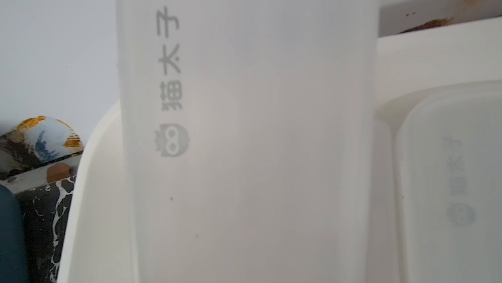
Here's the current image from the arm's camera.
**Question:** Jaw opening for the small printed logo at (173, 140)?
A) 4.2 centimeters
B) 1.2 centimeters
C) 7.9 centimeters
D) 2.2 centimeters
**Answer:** B) 1.2 centimeters

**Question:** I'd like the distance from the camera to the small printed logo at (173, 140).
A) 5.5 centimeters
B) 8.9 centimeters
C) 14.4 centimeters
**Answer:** B) 8.9 centimeters

